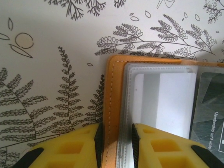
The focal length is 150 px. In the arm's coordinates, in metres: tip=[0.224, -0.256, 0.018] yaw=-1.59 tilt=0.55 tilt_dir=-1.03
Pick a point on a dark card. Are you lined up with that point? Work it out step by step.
Dark card: at (217, 109)
Spot straight below the gripper: (116, 130)
Offset right in the picture: about 0.075 m
Offset up in the picture: about 0.004 m
Picture right, in the arm's axes = (cos(yaw), sin(yaw)) = (cos(-1.59), sin(-1.59)) = (-0.019, -1.000)
Picture up, in the arm's axes = (-sin(yaw), cos(yaw)) = (1.000, -0.019)
Move = offset right * picture right + offset up * picture up = 0.075 * (-0.019, -1.000) + 0.004 * (1.000, -0.019) = (0.003, -0.075) m
Goal = tip + move = (0.224, -0.256) + (0.003, -0.075) = (0.227, -0.331) m
Length of the move = sqrt(0.003^2 + (-0.075)^2) = 0.075 m
Lined up (within 0.02 m)? 0.075 >= 0.02, so no
